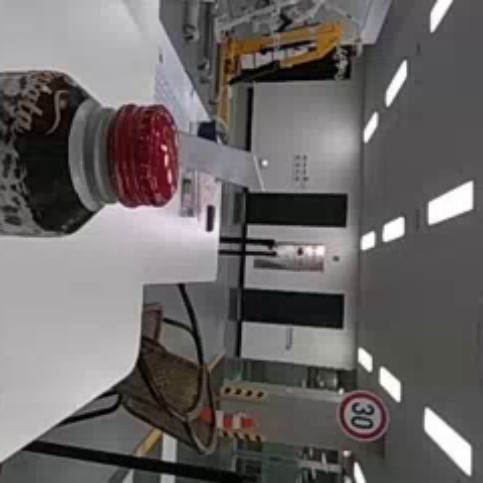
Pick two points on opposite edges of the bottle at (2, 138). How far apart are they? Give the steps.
Actual span ~ 5.9 cm
Endpoints: (2, 73), (2, 234)
Apparent span = 234 - 73 = 161 px
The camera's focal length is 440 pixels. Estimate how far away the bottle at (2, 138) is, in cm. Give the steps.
Distance = focal length * actual span / apparent span = 440 * 5.9 / 161 = 16.1 cm
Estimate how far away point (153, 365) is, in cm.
140.6
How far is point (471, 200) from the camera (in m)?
3.832
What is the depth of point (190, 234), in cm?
133.8
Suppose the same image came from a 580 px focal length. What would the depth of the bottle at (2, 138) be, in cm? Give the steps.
Distance = focal length * actual span / apparent span = 580 * 5.9 / 161 = 21.3 cm
